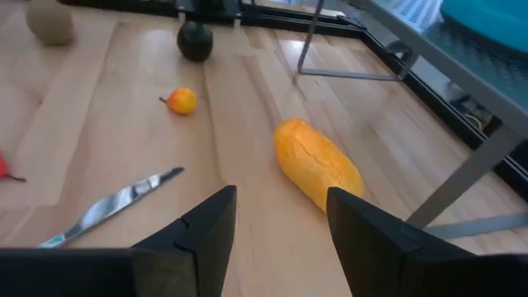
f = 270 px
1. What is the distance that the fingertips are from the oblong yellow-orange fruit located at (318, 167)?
146 millimeters away.
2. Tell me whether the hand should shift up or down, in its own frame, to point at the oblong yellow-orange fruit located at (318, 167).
It's down in the gripper's frame.
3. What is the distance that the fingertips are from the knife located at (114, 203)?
184 millimeters away.
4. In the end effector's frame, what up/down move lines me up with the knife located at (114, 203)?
You'd move 67 millimeters down.
